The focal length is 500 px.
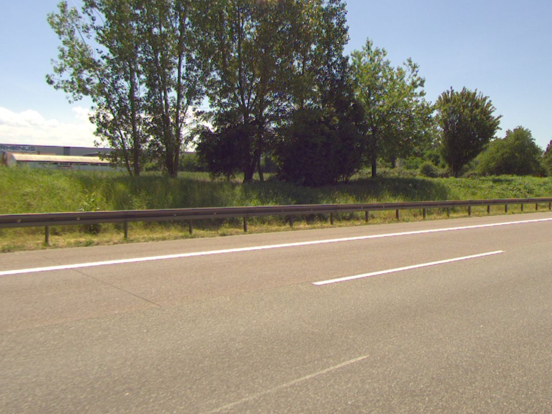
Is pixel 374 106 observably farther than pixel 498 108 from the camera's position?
No

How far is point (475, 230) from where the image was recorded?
52.6ft

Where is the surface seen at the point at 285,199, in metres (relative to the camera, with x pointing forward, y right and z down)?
(20.37, 0.38, -0.31)

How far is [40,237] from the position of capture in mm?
13282

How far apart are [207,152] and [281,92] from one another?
4583mm

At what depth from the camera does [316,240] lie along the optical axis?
1355 cm

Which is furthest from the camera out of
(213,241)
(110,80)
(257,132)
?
(257,132)

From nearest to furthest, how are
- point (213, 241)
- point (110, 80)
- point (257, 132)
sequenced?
point (213, 241)
point (110, 80)
point (257, 132)

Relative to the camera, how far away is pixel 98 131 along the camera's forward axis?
75.3 feet

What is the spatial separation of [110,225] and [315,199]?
9.23 metres

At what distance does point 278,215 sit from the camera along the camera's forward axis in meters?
19.2

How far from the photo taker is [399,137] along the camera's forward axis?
28520mm

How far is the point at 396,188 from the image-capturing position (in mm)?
27154

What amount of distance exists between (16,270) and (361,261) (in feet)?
20.4

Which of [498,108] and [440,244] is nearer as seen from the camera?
[440,244]

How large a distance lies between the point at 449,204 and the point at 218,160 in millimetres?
11119

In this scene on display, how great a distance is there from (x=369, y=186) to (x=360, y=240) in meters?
14.1

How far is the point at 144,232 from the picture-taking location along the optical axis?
14825 mm

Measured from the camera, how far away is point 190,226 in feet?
53.0

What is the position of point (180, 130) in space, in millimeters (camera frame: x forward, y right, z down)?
(22906, -4361, -3421)

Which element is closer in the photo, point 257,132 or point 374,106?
point 257,132

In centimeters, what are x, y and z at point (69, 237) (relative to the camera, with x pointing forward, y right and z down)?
(1334, -544, 77)

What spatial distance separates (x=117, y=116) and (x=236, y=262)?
1446 centimetres
